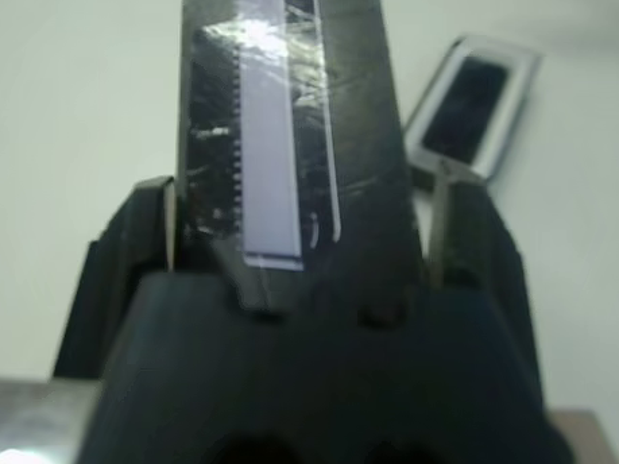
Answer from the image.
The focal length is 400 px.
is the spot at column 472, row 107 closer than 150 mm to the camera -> no
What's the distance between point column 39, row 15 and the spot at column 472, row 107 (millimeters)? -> Around 324 mm, point to point.
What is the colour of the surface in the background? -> White or off-white.
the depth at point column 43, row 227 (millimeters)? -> 199 mm.
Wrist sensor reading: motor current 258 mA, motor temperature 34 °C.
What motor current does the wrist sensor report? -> The wrist sensor reports a motor current of 258 mA.
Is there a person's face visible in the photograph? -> No, none is visible.
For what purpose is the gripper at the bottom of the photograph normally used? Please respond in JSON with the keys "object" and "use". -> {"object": "gripper", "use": "grasping and holding objects"}
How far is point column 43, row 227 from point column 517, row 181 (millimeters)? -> 249 mm
